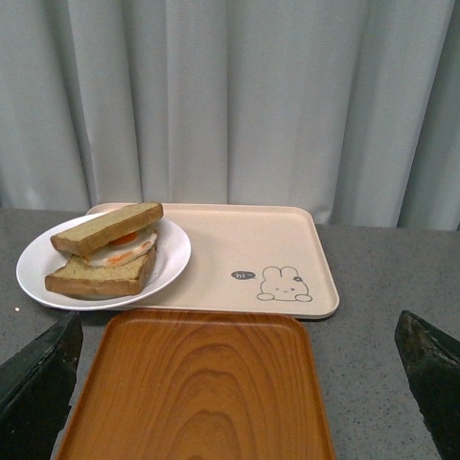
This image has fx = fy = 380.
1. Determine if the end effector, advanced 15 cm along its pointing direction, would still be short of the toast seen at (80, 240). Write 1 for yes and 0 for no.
1
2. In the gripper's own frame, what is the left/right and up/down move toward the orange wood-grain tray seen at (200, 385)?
0.8 cm left and 24.0 cm down
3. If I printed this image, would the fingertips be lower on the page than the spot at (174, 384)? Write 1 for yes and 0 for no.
0
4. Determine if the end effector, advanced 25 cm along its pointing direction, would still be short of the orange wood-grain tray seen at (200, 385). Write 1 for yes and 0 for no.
0
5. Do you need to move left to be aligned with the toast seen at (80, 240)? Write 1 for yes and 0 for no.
1
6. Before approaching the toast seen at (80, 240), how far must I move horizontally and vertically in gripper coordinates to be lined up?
15.7 cm left and 17.3 cm down
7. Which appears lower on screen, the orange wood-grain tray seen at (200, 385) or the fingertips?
the orange wood-grain tray seen at (200, 385)
